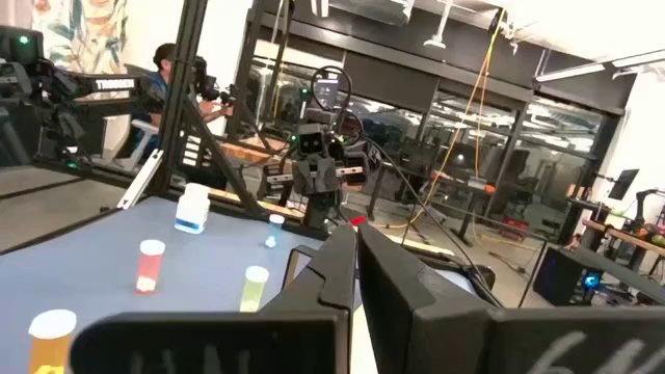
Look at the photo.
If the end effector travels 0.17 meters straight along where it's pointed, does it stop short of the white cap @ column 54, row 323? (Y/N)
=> N
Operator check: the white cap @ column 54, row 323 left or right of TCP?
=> For the white cap @ column 54, row 323, it's left.
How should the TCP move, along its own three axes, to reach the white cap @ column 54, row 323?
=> Go 0.213 meters to the left, 0.126 meters down and 0.102 meters forward.
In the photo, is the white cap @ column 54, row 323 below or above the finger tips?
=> The white cap @ column 54, row 323 appears below the finger tips in the photo.
